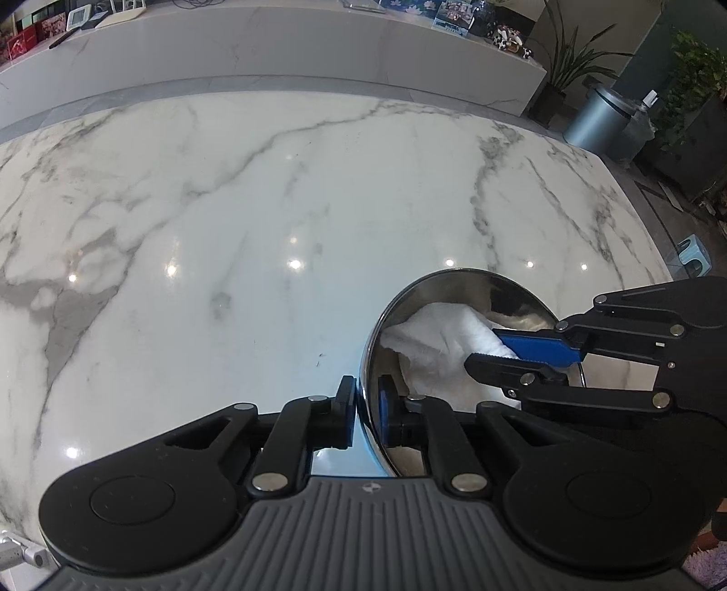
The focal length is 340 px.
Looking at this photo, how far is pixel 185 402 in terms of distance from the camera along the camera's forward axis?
17.3 centimetres

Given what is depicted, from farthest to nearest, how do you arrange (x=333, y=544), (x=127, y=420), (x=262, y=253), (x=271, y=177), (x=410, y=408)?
1. (x=271, y=177)
2. (x=262, y=253)
3. (x=127, y=420)
4. (x=410, y=408)
5. (x=333, y=544)

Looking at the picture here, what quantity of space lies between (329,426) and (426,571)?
0.240 ft

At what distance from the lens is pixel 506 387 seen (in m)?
0.152

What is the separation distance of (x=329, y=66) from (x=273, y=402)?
1313 millimetres

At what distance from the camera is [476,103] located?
1307mm

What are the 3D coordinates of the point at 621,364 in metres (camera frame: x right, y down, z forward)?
(0.257, 0.063, 0.273)

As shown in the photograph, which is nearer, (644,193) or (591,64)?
(591,64)

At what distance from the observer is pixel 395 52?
1046 millimetres

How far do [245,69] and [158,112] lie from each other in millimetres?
1009

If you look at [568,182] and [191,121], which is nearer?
[191,121]

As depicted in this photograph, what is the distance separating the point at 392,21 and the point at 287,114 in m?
1.038

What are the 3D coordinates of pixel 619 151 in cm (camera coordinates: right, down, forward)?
(150.6, -91.3, 147.9)

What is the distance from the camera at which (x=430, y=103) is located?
1.207 m

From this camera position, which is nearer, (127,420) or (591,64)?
(127,420)

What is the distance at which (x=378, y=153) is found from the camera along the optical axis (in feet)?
1.031

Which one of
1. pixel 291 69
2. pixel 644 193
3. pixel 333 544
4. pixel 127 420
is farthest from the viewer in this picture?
pixel 644 193

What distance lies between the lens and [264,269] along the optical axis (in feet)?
0.741

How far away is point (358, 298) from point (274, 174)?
0.442 ft

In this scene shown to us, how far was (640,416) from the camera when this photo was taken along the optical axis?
0.085 m

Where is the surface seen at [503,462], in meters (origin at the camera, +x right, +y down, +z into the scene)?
(0.032, 0.039, 0.072)

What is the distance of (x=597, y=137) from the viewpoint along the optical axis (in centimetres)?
129.7

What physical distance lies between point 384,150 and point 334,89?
1.020m
